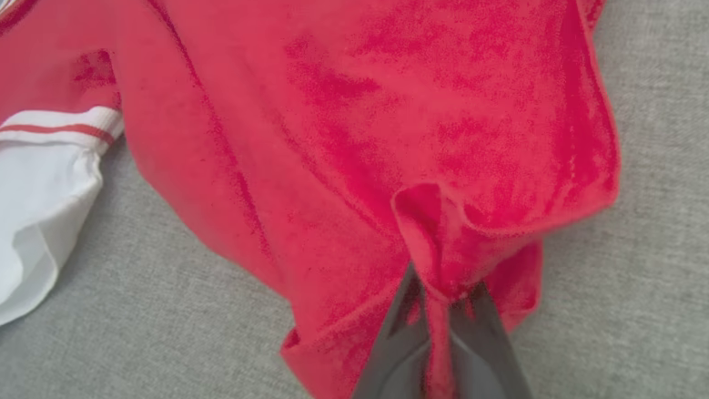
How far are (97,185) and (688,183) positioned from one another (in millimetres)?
193

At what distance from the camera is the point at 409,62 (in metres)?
0.139

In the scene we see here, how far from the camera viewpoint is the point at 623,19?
0.414 feet

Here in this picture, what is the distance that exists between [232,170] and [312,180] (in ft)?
0.109

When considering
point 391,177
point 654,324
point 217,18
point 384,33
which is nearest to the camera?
point 654,324

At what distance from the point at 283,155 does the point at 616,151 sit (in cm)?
8.9

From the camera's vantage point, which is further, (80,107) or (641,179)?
(80,107)

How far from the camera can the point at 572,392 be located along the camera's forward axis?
0.089 meters

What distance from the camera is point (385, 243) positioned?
111 mm

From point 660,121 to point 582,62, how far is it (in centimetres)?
2.6

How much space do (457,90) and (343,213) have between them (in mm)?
49

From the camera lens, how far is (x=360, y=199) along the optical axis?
122 millimetres

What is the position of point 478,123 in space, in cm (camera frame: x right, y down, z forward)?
(3.4, -2.1, 12.2)

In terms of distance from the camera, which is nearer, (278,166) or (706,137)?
(706,137)

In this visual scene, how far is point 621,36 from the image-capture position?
0.404 feet

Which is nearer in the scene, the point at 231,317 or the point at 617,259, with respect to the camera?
the point at 617,259

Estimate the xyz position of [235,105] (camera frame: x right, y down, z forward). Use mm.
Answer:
(-37, -29, 150)

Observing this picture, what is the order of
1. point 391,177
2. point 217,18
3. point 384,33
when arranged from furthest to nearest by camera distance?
point 217,18 → point 384,33 → point 391,177

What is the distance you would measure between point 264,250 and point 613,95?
107 mm

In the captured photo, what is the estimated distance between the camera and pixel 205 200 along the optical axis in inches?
5.71

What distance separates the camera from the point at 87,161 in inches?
7.24

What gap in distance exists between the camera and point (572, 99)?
0.114 meters

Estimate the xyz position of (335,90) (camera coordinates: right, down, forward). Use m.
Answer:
(-0.006, -0.034, 0.145)
